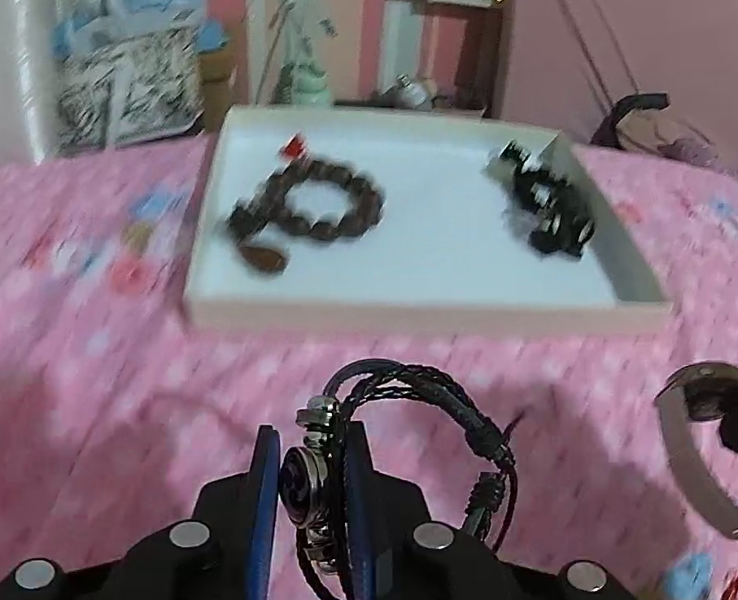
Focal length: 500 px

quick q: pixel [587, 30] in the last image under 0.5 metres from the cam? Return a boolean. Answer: false
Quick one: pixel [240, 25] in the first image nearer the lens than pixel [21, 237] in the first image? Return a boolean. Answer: false
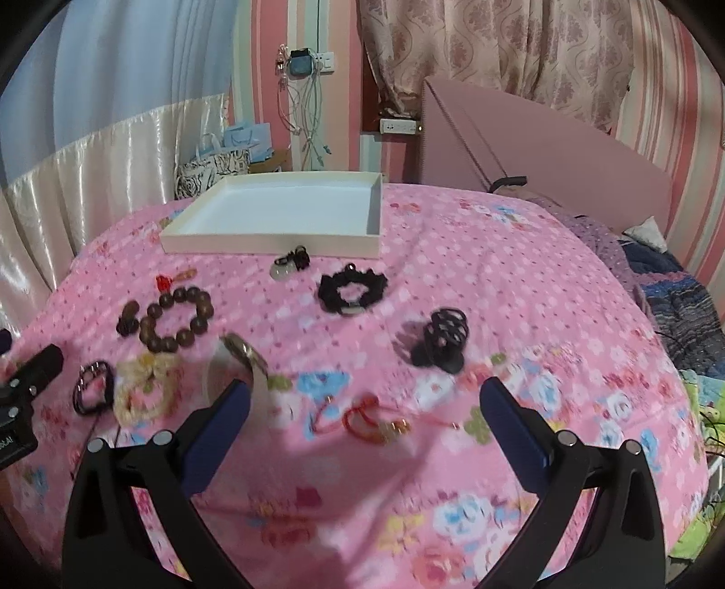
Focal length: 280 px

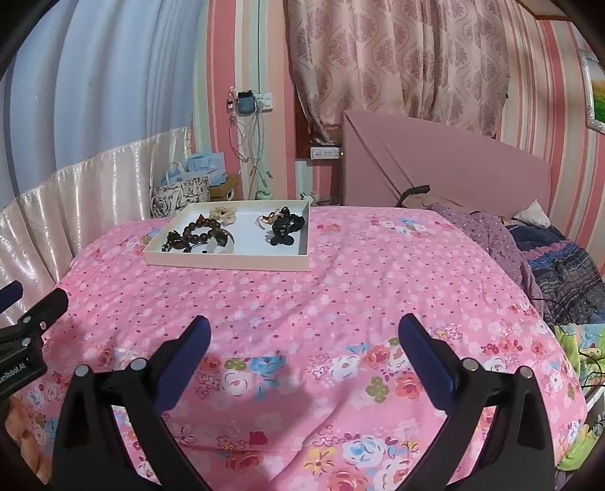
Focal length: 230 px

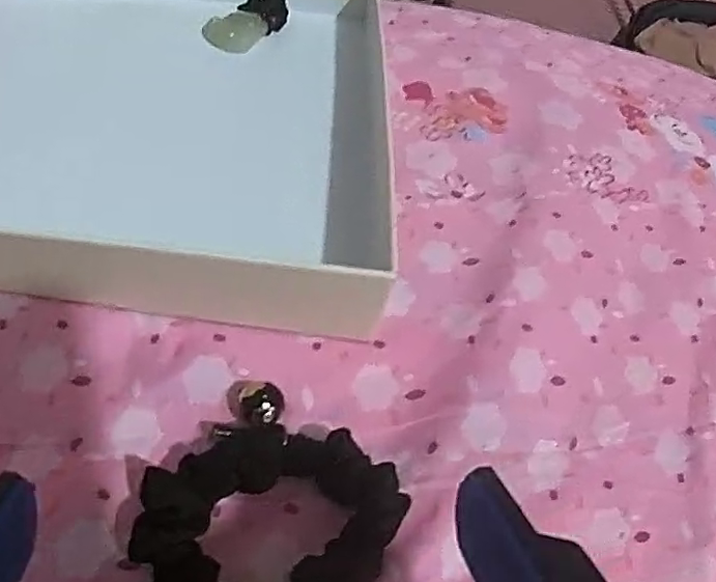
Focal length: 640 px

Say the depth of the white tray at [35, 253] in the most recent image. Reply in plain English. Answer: I'd estimate 0.180 metres.
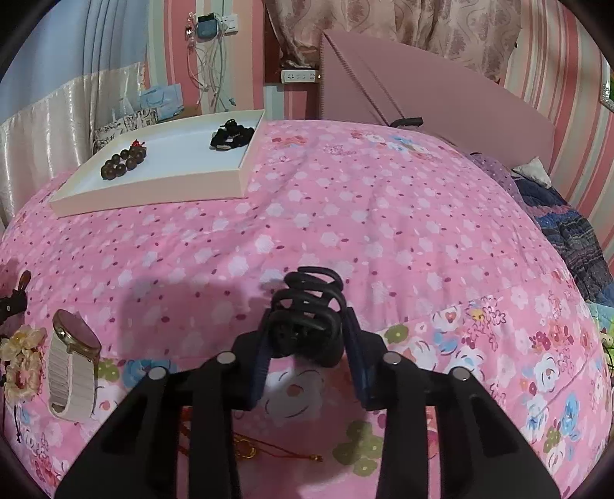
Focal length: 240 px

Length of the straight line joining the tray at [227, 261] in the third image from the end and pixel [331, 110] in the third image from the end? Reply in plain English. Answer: That's roughly 1.002 metres.
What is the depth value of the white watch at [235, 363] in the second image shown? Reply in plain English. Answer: 0.222 metres or so.
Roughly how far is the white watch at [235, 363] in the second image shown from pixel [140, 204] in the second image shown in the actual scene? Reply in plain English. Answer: I get 0.643 metres.
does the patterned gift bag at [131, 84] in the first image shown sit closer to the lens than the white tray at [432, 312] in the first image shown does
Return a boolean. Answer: false
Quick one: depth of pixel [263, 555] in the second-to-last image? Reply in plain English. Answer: I'd estimate 0.159 metres.
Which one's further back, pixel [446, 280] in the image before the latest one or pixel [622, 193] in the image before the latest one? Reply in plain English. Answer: Pixel [622, 193] in the image before the latest one is deeper.
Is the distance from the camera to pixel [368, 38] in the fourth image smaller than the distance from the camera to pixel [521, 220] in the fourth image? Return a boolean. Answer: false
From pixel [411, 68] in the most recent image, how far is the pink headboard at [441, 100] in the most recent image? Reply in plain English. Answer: About 0.223 metres, straight-line.
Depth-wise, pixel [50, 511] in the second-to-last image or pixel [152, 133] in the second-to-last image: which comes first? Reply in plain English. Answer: Pixel [50, 511] in the second-to-last image is in front.
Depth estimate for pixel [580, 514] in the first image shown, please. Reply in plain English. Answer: Looks like 0.240 metres.
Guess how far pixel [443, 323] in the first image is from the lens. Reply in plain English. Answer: Depth: 0.305 metres.
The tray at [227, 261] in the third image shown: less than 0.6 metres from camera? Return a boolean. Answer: true
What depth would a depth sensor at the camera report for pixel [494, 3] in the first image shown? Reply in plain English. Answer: Depth: 0.935 metres.
